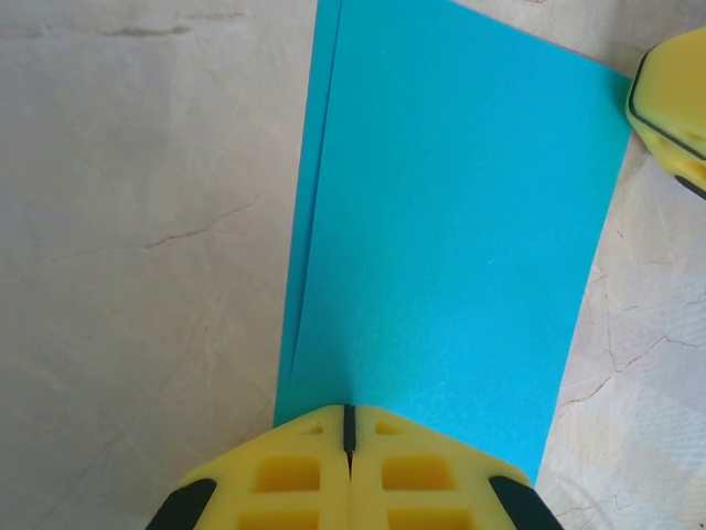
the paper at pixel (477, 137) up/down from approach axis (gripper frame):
up 57 mm
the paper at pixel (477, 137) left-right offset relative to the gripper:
right 26 mm
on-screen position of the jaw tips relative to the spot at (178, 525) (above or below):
above
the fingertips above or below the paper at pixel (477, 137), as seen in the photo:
below
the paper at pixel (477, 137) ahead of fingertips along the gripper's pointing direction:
24 mm
